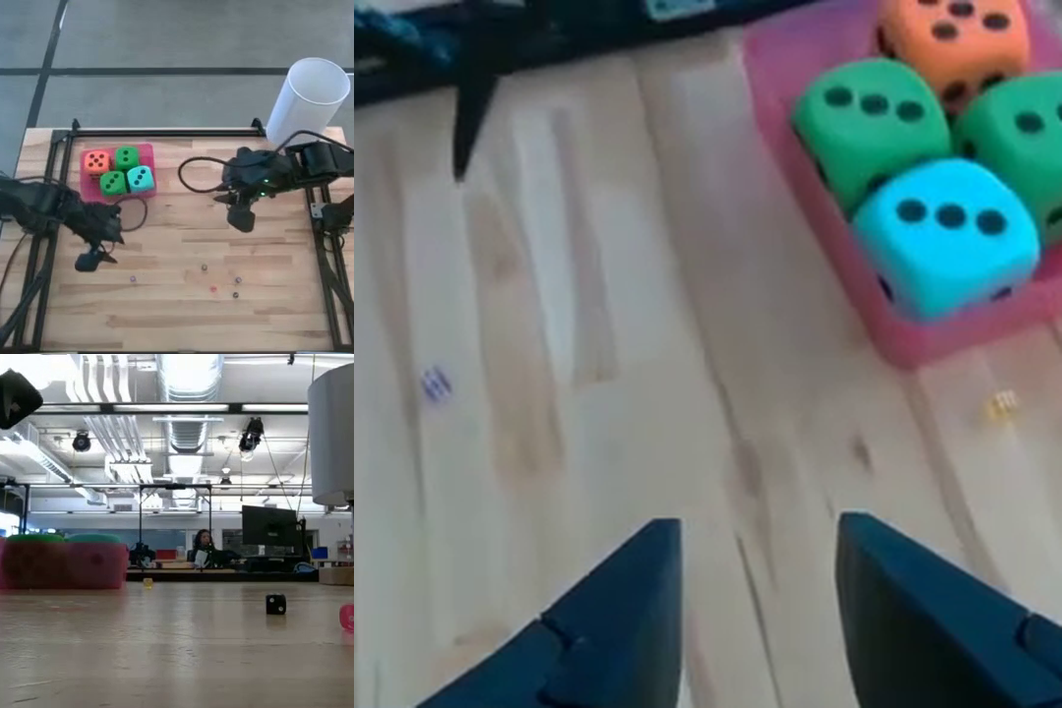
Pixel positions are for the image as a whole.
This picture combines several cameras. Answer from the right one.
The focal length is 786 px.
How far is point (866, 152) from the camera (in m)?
0.453
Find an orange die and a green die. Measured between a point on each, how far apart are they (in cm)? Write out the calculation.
Orange die: at (953, 37), depth ≈ 48.1 cm
Green die: at (1041, 144), depth ≈ 44.2 cm
Offset across the image ≈ 8.9 cm
Depth offset = 48.1 - 44.2 = 3.9 cm
Total distance = √(offset across the image² + depth offset²) = √(8.9² + 3.9²) = 9.7 cm
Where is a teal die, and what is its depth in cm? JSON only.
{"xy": [950, 234], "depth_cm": 42.3}
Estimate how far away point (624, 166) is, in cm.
56.1
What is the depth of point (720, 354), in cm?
49.5
